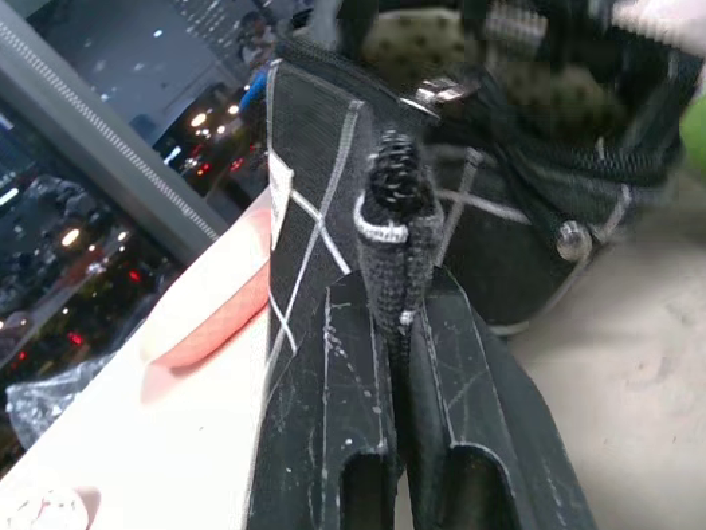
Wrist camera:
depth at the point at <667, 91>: 12.8 centimeters.
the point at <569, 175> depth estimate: 12.3 centimeters.
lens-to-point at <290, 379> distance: 6.9 centimeters.
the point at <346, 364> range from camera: 6.8 centimeters.
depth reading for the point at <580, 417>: 14.9 centimeters.
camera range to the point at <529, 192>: 12.7 centimeters.
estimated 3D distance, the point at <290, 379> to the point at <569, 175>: 8.6 centimeters.
